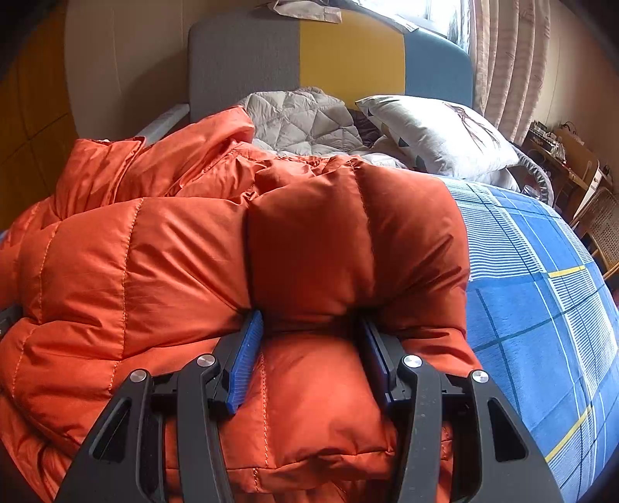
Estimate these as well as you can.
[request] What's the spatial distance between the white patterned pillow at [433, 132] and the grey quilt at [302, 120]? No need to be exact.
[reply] 330 mm
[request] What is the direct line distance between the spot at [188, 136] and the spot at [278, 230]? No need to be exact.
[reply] 143 mm
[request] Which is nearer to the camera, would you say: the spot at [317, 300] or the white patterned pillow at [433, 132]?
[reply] The spot at [317, 300]
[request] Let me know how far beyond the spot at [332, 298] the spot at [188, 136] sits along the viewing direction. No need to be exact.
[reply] 59 mm
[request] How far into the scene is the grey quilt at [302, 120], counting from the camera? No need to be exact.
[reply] 547 mm
